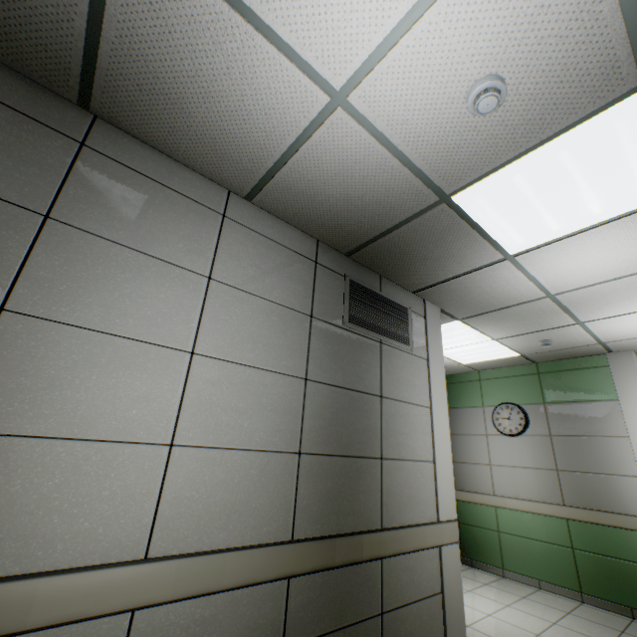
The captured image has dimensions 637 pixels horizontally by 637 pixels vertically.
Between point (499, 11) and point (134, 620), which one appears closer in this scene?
point (499, 11)

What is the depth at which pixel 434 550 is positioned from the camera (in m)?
2.67

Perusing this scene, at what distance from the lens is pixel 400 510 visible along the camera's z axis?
254 cm

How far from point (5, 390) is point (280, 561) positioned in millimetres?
1581

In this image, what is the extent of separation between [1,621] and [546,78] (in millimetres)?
3067

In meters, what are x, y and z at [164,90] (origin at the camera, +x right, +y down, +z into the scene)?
(-0.79, -1.17, 1.63)

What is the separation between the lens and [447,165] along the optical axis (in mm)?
1930

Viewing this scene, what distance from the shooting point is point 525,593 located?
4422 millimetres

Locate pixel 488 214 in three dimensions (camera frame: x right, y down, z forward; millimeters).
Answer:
(1218, -746, 2285)

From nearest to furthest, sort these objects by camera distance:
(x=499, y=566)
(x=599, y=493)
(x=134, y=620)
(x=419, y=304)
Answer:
(x=134, y=620), (x=419, y=304), (x=599, y=493), (x=499, y=566)

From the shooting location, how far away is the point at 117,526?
1411mm

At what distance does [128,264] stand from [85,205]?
355 mm

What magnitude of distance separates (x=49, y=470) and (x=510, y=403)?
245 inches

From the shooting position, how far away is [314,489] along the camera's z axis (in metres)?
2.09

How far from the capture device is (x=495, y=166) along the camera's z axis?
1.91 metres

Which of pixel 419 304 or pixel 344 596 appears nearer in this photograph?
pixel 344 596

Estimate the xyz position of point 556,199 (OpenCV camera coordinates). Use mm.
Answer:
(1582, -789, 2113)

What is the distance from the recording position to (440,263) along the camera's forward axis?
2898mm

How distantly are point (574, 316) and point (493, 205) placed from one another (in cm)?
248

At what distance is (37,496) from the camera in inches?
50.2

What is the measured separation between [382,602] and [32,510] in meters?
2.20

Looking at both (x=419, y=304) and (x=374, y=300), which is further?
(x=419, y=304)

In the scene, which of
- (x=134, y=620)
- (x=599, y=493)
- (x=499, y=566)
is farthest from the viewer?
(x=499, y=566)
